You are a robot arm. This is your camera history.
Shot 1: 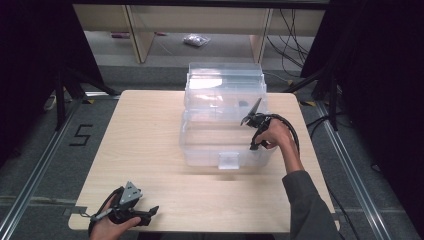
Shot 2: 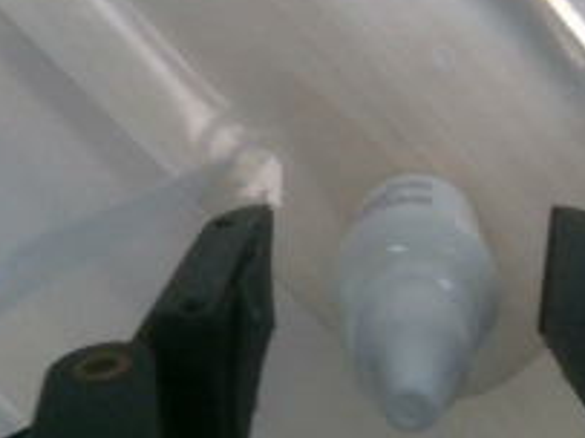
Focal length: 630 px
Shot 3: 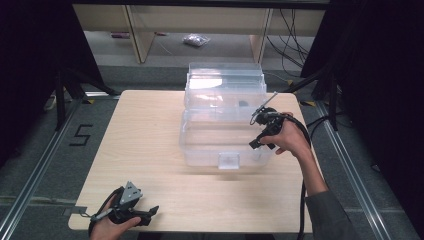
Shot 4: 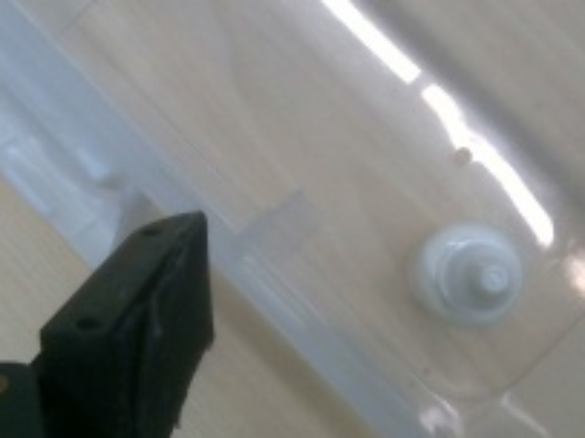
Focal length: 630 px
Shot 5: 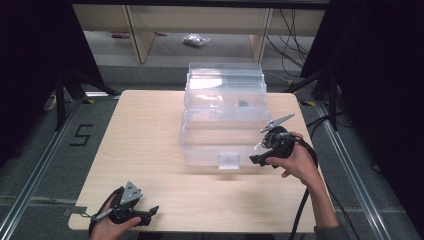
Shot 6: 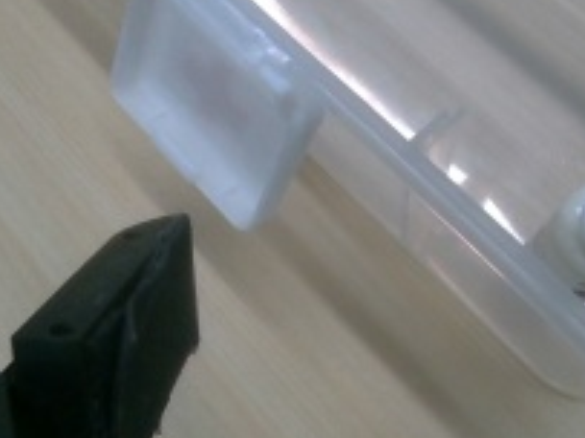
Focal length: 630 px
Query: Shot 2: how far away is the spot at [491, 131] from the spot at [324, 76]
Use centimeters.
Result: 4.3 cm or so.
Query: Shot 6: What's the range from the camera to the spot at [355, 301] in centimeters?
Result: The camera is 23.1 cm from the spot at [355, 301].
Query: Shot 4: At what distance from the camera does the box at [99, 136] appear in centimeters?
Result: That's 14.0 cm.
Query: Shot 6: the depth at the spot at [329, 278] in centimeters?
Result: Roughly 23.5 cm from the viewpoint.
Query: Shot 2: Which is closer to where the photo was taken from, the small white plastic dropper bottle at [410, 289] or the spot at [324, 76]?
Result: That's the small white plastic dropper bottle at [410, 289].
